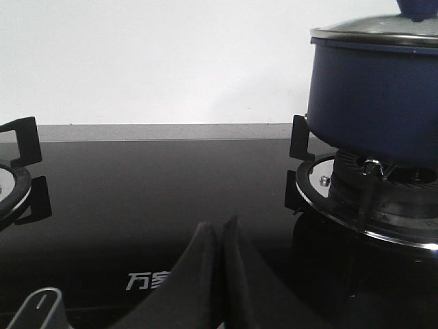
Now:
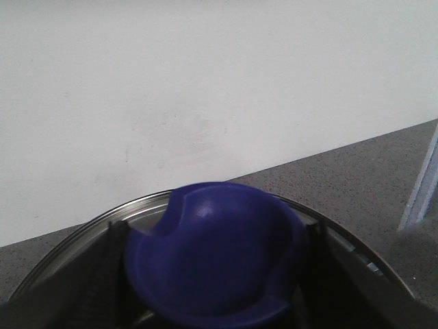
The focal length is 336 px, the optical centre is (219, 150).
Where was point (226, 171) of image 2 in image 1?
hidden
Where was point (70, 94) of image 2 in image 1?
[291, 25]
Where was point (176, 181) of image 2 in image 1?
hidden
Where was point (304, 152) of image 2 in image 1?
out of view
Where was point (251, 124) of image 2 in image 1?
hidden
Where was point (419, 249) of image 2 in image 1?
out of view
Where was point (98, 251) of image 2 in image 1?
on the gripper
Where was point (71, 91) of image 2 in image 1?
[293, 23]
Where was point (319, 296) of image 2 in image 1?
on the gripper
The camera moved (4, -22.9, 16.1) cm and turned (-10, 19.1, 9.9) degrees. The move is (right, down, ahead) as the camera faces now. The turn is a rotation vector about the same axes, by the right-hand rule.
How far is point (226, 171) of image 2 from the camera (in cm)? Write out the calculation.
Same point in image 1: hidden, so can't triangulate
Depth by eye ≈ 45.9 cm
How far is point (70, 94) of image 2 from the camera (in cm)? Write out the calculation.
Same point in image 1: (291, 25)
Lens distortion: small
Without the rotation = (291, 25) rotated by (10, -19.1, -9.9) degrees = (149, -48)
Parallax in y = -48 - 94 = -142 px
Pixels from centre = -48 - 150 = -198 px
Depth = (focal length · move down - pixels from centre · move ahead) / parallax = (336 · (-22.9) - (-198) · 16.1) / (-142) = (-7694.4 - (-3187.8)) / (-142) = -4506.6 / (-142) = 31.7 cm
